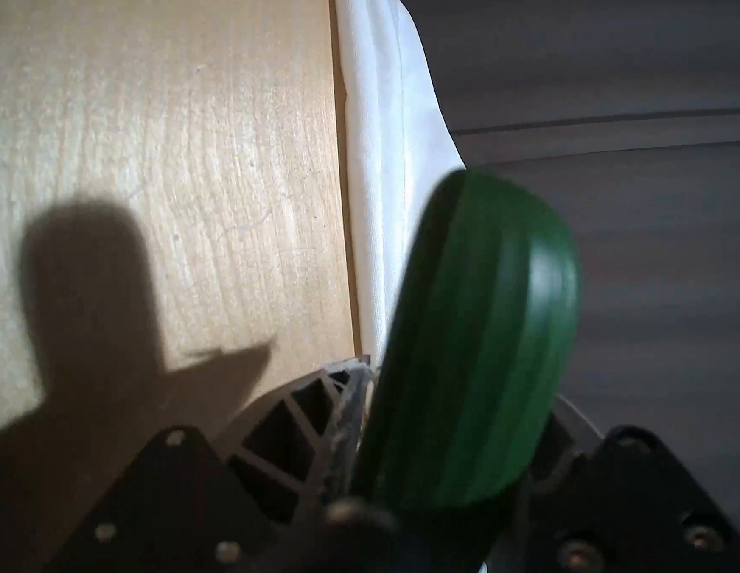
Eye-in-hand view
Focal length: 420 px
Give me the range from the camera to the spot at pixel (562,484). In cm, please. 6.8
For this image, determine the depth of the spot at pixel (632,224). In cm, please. 87.9
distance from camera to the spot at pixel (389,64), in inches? 7.8
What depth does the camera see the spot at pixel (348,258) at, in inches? 8.0
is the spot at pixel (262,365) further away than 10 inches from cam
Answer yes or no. no
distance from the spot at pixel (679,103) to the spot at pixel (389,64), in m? 0.904
